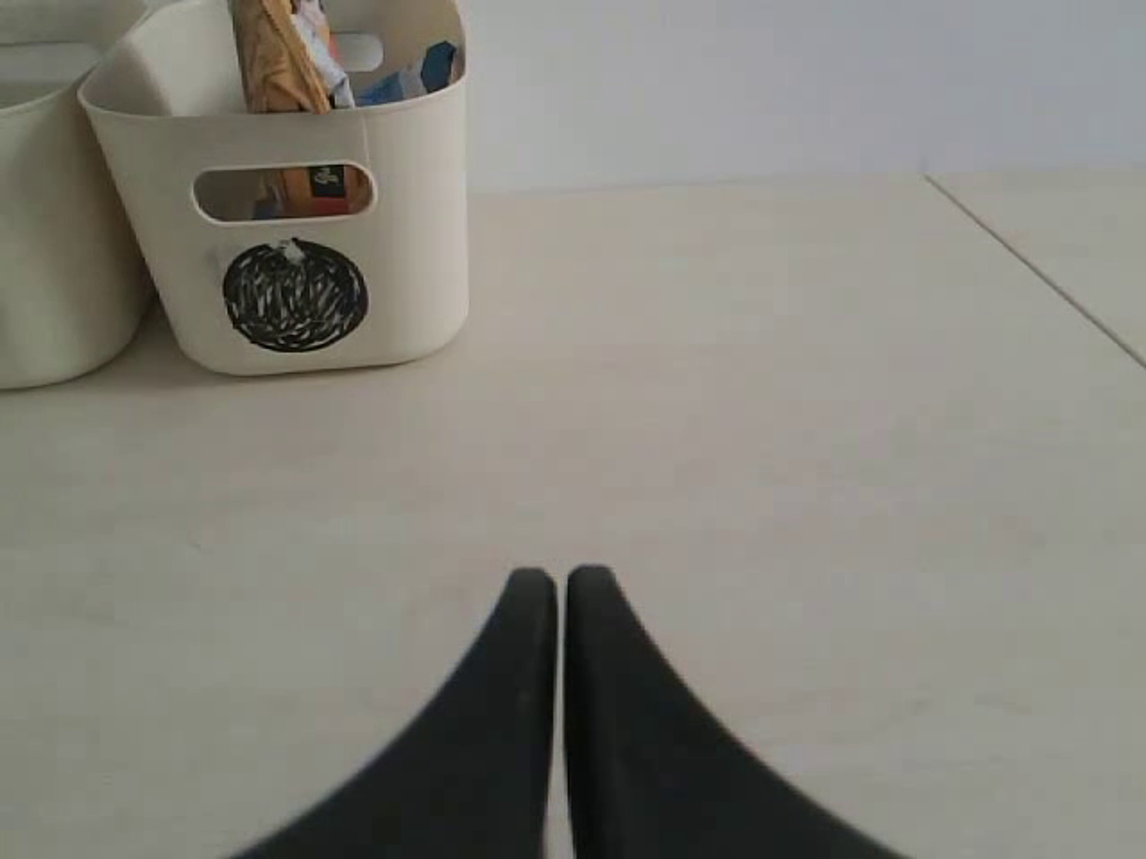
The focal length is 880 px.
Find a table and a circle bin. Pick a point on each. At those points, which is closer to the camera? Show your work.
Table: pixel (1039, 267), depth: about 56.6 cm
Circle bin: pixel (421, 213), depth: about 43.2 cm
Compare the depths: 43.2 < 56.6
Closer: circle bin
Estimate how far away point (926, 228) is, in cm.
61.4
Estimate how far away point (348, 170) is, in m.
0.412
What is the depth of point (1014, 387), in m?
0.458
